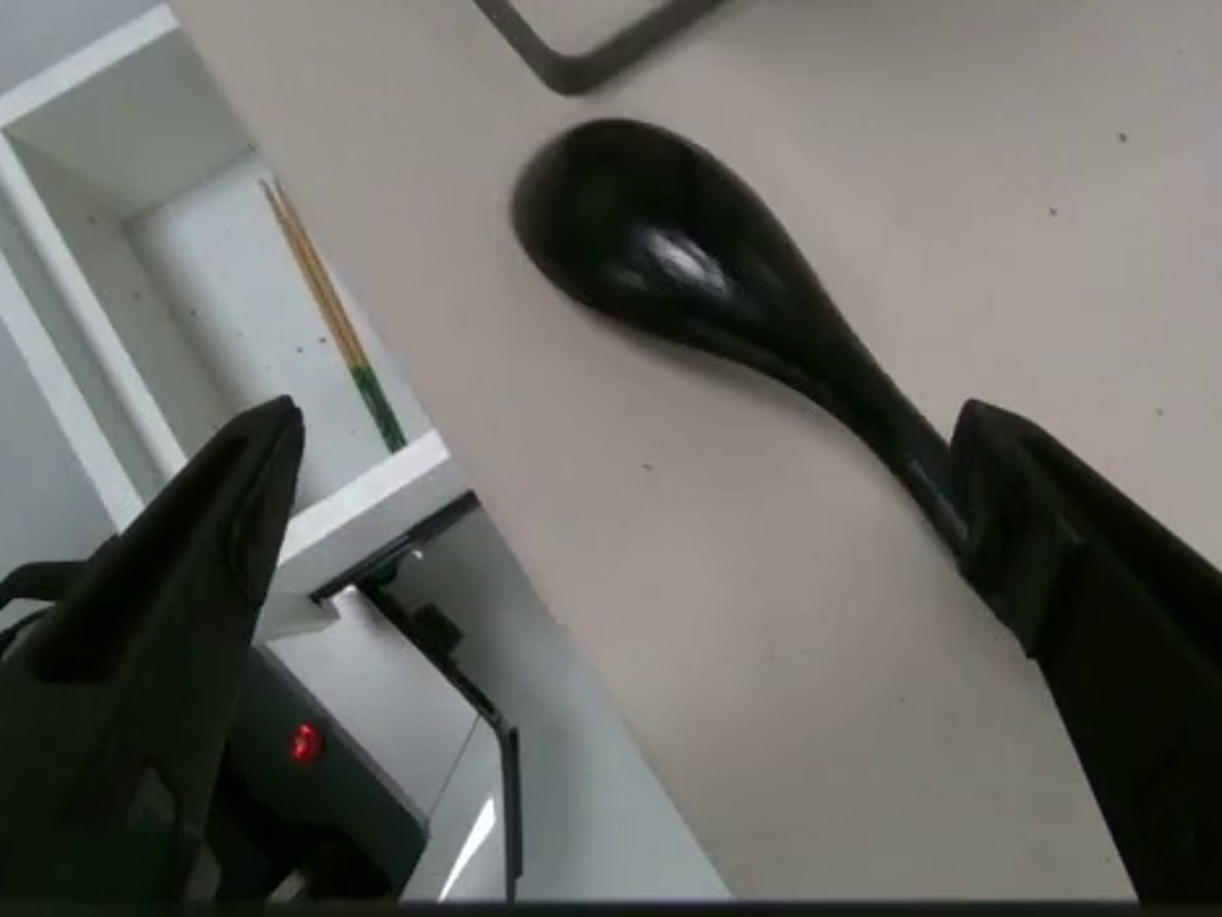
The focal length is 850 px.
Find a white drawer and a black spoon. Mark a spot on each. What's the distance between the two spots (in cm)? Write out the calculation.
White drawer: at (92, 176), depth: about 55.2 cm
Black spoon: at (648, 233), depth: about 14.7 cm
Gap in the image plane: about 35.6 cm
Depth gap = 55.2 - 14.7 = 40.5 cm
Straight-line distance = sqrt(gap in the image plane^2 + depth gap^2) = sqrt(35.6^2 + 40.5^2) = 53.9 cm
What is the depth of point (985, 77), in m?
0.18
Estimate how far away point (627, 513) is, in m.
0.16
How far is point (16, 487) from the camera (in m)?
0.97
